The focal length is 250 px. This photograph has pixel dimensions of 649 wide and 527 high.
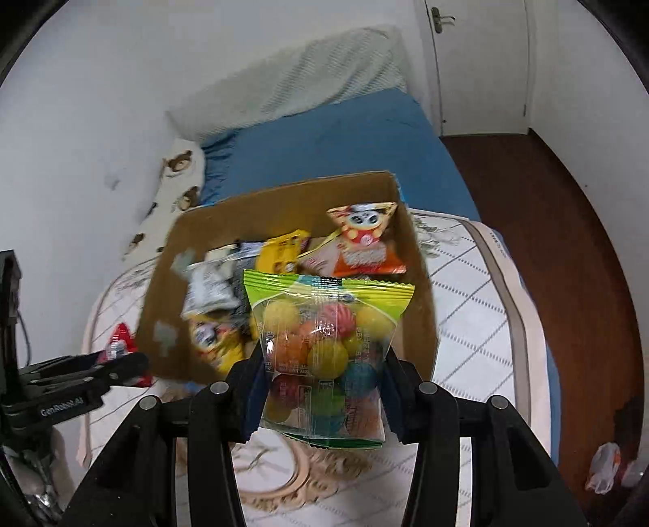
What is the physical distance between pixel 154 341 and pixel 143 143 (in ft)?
4.930

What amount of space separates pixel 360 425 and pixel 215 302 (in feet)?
0.917

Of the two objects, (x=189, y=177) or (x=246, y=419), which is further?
(x=189, y=177)

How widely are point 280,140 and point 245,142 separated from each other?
272 millimetres

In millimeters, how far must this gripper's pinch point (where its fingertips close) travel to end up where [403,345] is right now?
191

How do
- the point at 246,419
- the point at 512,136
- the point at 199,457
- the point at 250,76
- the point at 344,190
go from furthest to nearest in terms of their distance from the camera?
the point at 512,136 > the point at 250,76 > the point at 344,190 > the point at 246,419 > the point at 199,457

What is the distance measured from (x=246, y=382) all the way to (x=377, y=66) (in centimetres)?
164.9

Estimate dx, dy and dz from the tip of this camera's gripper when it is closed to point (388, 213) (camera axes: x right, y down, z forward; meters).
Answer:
(0.078, -0.111, 0.161)

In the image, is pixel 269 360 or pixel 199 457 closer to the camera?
pixel 199 457

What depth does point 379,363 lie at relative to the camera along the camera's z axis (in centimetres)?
9.3

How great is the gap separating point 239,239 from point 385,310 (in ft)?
1.158

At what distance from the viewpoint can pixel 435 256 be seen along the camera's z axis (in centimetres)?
34.3

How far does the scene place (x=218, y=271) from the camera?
1.105ft

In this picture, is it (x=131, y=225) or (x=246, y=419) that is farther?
(x=131, y=225)

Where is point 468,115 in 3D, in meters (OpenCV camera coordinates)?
(1.091, -1.199, 1.356)

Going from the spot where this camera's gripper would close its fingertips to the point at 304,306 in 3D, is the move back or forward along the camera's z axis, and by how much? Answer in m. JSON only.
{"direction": "back", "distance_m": 0.034}

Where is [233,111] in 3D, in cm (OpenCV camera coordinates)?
(-59.1, -107.7, 131.6)

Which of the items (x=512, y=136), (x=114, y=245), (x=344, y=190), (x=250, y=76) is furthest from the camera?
(x=512, y=136)

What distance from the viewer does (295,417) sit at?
0.316ft

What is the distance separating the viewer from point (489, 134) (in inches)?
57.27

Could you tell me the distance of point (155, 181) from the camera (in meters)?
1.217

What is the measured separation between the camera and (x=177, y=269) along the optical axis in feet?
1.156

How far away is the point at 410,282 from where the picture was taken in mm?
266

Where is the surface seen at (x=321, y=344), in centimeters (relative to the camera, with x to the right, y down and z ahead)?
(-0.1, 2.7, 9.3)

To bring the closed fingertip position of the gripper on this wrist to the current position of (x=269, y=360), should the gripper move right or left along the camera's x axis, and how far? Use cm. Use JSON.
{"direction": "left", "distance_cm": 2.3}

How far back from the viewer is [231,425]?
63 millimetres

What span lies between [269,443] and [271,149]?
4.257 ft
